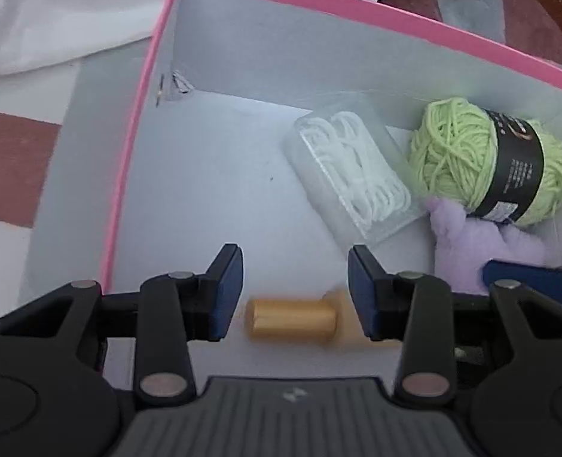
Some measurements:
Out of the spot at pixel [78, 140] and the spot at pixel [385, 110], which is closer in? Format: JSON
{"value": "spot at pixel [78, 140]"}
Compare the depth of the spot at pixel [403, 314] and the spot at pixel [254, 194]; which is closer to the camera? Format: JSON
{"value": "spot at pixel [403, 314]"}
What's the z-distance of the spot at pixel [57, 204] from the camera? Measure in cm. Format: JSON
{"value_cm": 23.6}
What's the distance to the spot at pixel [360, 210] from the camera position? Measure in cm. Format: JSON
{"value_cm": 25.9}
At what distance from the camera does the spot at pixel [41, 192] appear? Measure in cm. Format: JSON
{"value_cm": 23.5}
